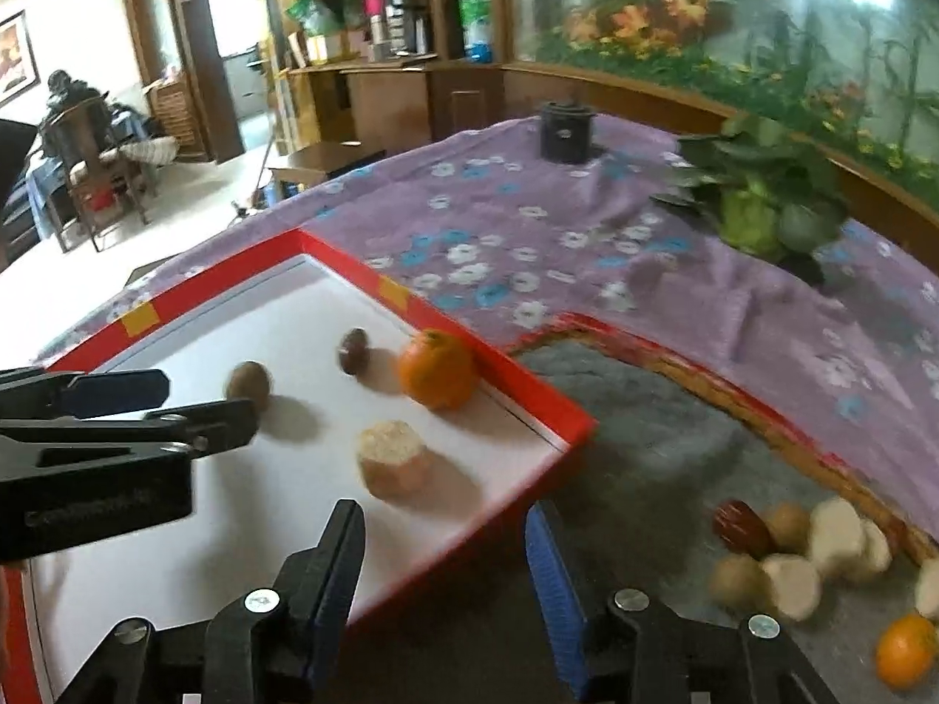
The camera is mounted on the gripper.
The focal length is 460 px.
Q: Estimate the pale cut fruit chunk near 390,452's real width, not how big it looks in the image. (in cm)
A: 2.7
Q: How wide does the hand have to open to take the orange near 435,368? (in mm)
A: 35
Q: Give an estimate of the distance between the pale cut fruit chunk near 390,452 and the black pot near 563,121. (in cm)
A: 41.2
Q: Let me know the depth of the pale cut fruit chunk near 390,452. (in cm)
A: 17.0
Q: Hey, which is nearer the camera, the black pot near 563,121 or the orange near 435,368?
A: orange
